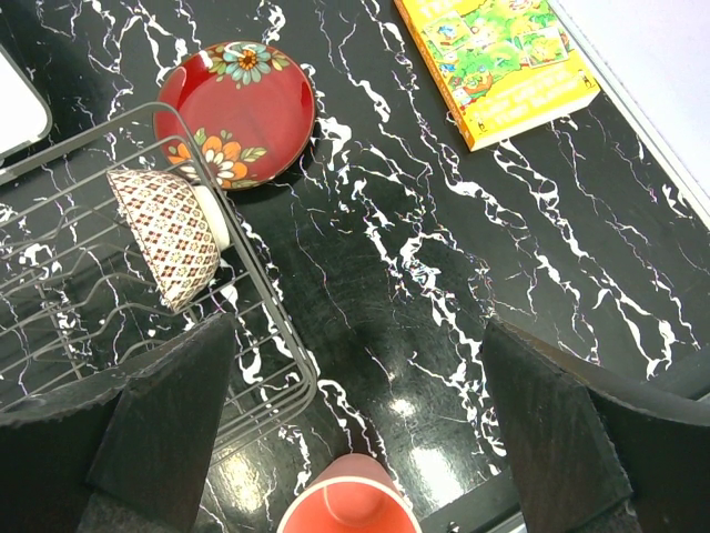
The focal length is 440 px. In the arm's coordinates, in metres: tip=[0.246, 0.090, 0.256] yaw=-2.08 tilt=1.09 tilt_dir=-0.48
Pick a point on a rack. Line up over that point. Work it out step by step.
Rack: pixel (82, 310)
Spot straight below the gripper: (374, 352)
Gap right in the image ≈ -0.272 m
Gap up in the image ≈ 0.038 m
Image right, in the arm's axes = (cos(yaw), sin(yaw)) = (cos(-2.08), sin(-2.08)) = (-0.487, -0.873)
Image up, in the arm's axes = (-sin(yaw), cos(yaw)) = (0.873, -0.487)
Move = gap right · image right + gap up · image up = -0.272 · (-0.487, -0.873) + 0.038 · (0.873, -0.487) = (0.166, 0.219) m
Goal = tip + move = (0.246, 0.090) + (0.166, 0.219) = (0.412, 0.309) m
Length of the move = √(0.166² + 0.219²) = 0.275 m
Lined up to begin with (within 0.02 m)? 0.275 ≥ 0.02, so no
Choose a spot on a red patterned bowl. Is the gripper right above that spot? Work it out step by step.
Red patterned bowl: pixel (242, 97)
Spot straight below the gripper: (374, 352)
Gap right in the image ≈ -0.129 m
Gap up in the image ≈ 0.251 m
Image right, in the arm's axes = (cos(yaw), sin(yaw)) = (cos(-2.08), sin(-2.08)) = (-0.487, -0.873)
Image up, in the arm's axes = (-sin(yaw), cos(yaw)) = (0.873, -0.487)
Move = gap right · image right + gap up · image up = -0.129 · (-0.487, -0.873) + 0.251 · (0.873, -0.487) = (0.282, -0.010) m
Goal = tip + move = (0.246, 0.090) + (0.282, -0.010) = (0.528, 0.080) m
Length of the move = √(0.282² + (-0.010)²) = 0.282 m
Lined up (within 0.02 m)? 0.282 ≥ 0.02, so no
